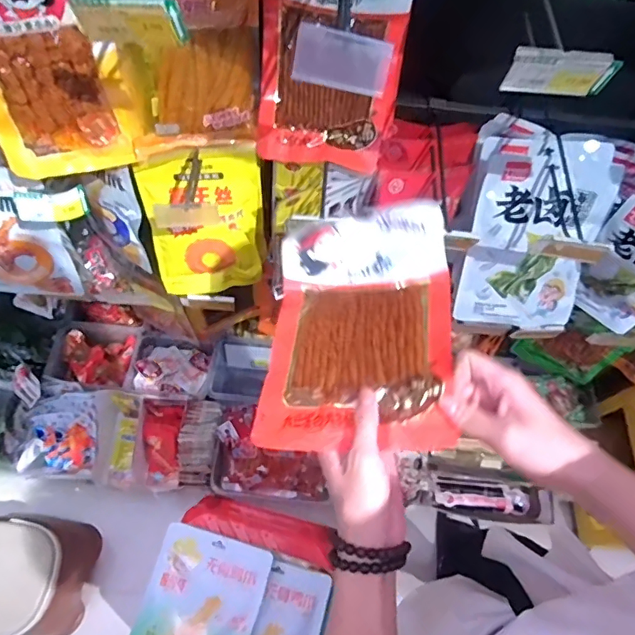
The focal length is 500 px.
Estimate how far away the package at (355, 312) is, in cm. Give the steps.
Endpoints: (394, 205), (394, 450)
Real span ≈ 24.1 cm
Span in the image = 450 - 205 = 245 px
Distance = focal length × real span / span in the image = 500 × 24.1 / 245 = 49.2 cm
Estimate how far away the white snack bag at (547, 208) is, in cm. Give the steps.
Endpoints: (555, 135), (522, 331)
Real span ≈ 32.6 cm
Span in the image = √((555 - 522)² + (331 - 135)²) = 199 px
Distance = focal length × real span / span in the image = 500 × 32.6 / 199 = 81.9 cm
